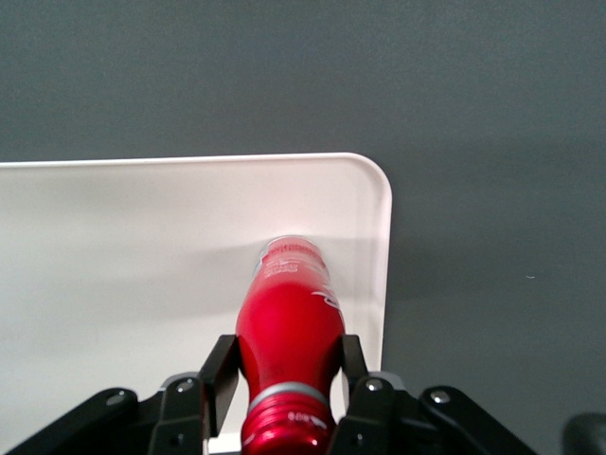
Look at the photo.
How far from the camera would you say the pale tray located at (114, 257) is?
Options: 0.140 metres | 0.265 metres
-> 0.265 metres
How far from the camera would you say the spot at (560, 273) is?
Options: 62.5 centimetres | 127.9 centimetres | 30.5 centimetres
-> 30.5 centimetres
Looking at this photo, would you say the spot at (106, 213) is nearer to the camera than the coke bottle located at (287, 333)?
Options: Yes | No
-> No
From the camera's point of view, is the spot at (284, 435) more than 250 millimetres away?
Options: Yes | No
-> No
